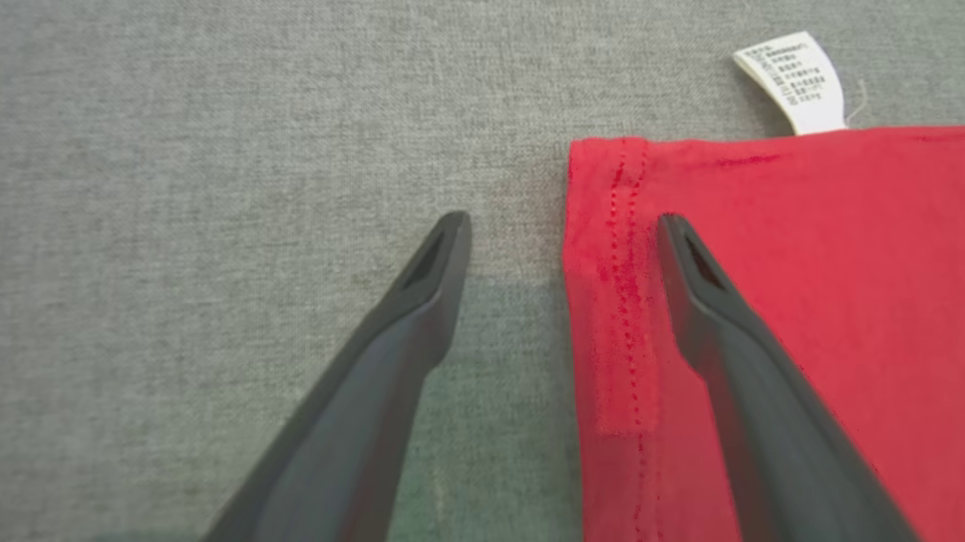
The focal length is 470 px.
Longest side of the small white printed care label — how long?
Answer:
Maybe 3.2 cm.
how far away is the small white printed care label from the camera in this shot
Answer:
It's about 12.7 cm away.
